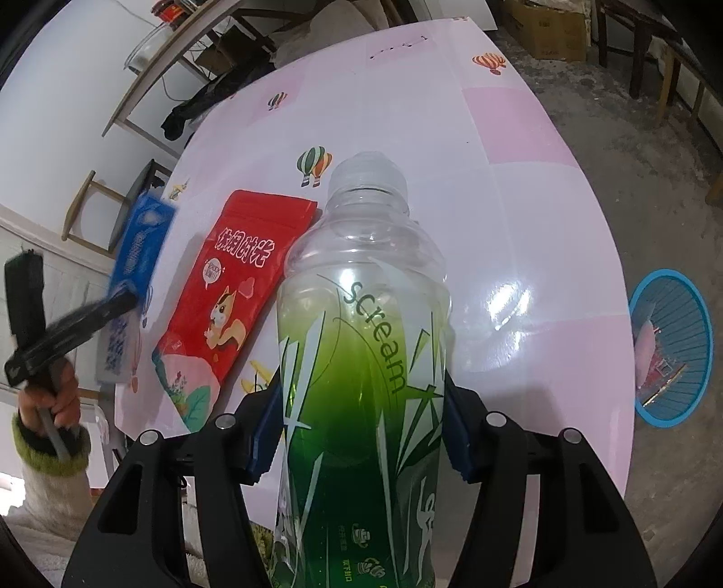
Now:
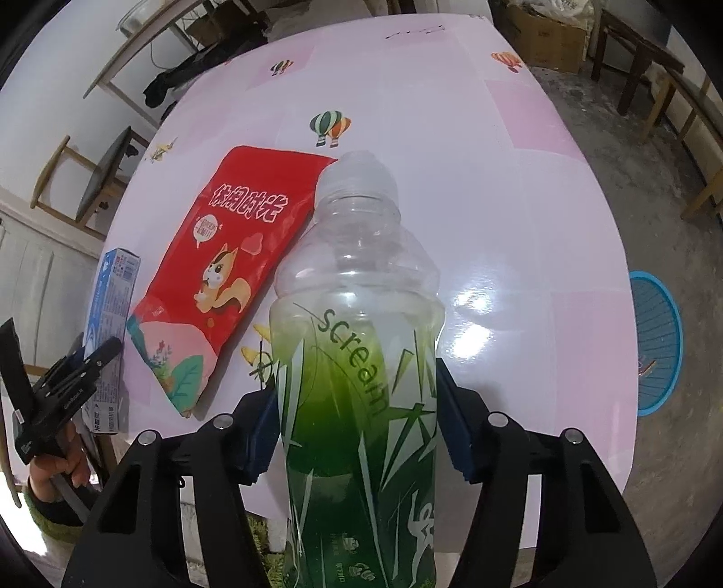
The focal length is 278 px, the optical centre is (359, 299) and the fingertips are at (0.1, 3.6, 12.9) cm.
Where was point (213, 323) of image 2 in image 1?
[218, 359]
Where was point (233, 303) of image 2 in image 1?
[232, 341]
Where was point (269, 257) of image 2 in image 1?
[259, 300]
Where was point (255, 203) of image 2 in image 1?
[249, 248]
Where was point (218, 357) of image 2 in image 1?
[221, 388]
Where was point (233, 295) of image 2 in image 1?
[232, 334]
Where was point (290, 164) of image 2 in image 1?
[277, 209]
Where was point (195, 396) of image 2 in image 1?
[204, 421]
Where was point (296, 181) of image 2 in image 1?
[281, 226]
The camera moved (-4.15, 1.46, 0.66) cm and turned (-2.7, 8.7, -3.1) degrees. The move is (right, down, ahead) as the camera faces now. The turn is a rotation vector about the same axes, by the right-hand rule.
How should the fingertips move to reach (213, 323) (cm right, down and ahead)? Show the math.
Match in image 1: (218, 359)
Lens distortion: too large to triangulate
Estimated depth ≈ 17.0 cm
Right of the camera ≈ -9.9 cm
Down from the camera ≈ 1.7 cm
Offset = (right, down, depth) − fingertips = (-9.9, 1.7, 17.0) − (0.1, 3.6, 12.9) = (-10.0, -1.9, 4.1) cm
If I closed now, would that point be between the fingertips? no
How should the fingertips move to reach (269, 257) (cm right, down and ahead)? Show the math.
Match in image 1: (259, 300)
Lens distortion: small
With the camera's turn undone = (259, 300) rotated by (2.7, -8.7, 3.1) degrees = (208, 279)
Parallax in x = 208 − 269 = -61 px
Pixels from centre = 208 − 359 = -151 px
Depth = (focal length × move right − pixels from centre × move ahead) / parallax = (278 × (-4.15) − (-151) × 0.66) / (-61) = (-1153.7 − (-99.66)) / (-61) = -1054.04 / (-61) = 17.3 cm
Right of the camera ≈ -5.8 cm
Down from the camera ≈ -2.7 cm
Offset = (right, down, depth) − fingertips = (-5.8, -2.7, 17.3) − (0.1, 3.6, 12.9) = (-5.9, -6.3, 4.4) cm
If I closed now, would that point be between the fingertips? no
